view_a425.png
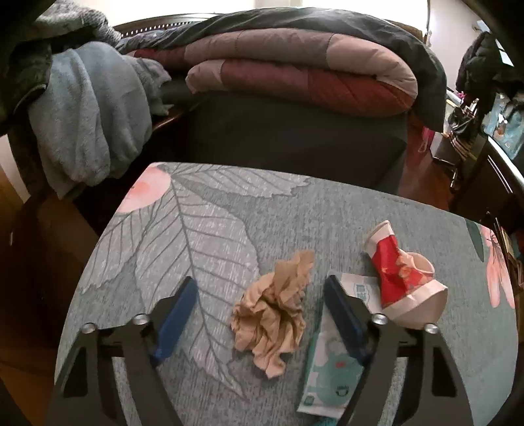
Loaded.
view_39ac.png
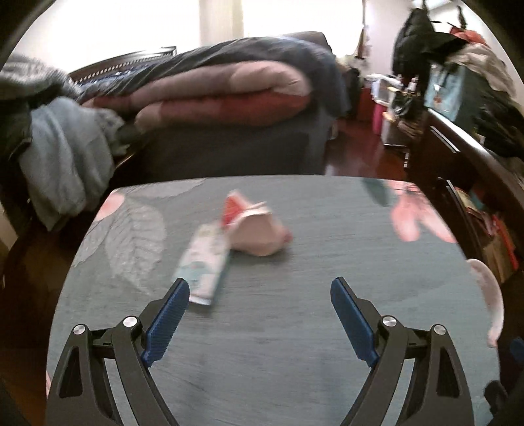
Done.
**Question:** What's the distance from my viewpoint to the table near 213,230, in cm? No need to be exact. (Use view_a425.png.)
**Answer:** around 15 cm

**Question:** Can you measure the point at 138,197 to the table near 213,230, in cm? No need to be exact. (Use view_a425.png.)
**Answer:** around 10 cm

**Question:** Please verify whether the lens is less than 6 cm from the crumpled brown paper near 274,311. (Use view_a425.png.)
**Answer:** nope

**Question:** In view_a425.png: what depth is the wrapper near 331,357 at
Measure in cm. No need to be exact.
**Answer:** around 9 cm

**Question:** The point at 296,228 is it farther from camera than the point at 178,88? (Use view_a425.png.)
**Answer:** nope

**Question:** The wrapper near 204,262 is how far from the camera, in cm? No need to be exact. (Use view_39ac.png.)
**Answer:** around 18 cm

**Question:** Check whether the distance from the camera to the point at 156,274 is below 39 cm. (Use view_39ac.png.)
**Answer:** yep

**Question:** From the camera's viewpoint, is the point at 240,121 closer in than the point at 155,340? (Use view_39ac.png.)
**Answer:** nope

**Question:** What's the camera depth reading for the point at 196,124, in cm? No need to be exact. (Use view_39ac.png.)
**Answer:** around 47 cm

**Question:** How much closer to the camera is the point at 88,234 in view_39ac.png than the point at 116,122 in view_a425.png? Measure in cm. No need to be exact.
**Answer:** 7 cm

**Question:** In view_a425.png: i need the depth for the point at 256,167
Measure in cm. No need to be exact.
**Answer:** around 49 cm

